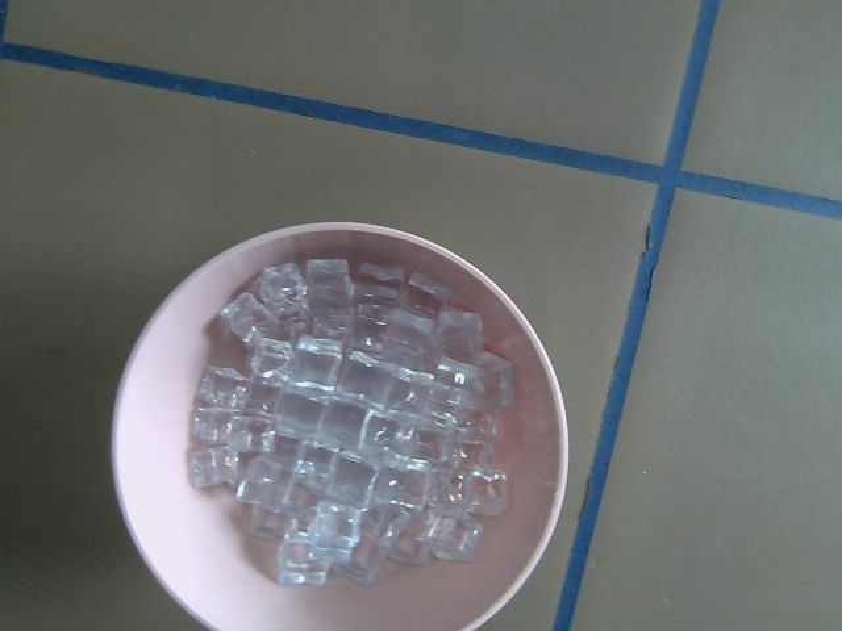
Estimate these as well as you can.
**Question:** Assuming x increases rightward, does the ice @ (215, 466) have a larger x-coordinate than the image's centre pixel?
**Answer:** No

**Question:** To move the ice @ (215, 466) to the centre of the picture, should it be slid left or right?
**Answer:** Right

**Question:** If a hand at the photo's centre reaches for the pink bowl @ (198, 551), does it go right or left?
**Answer:** Left

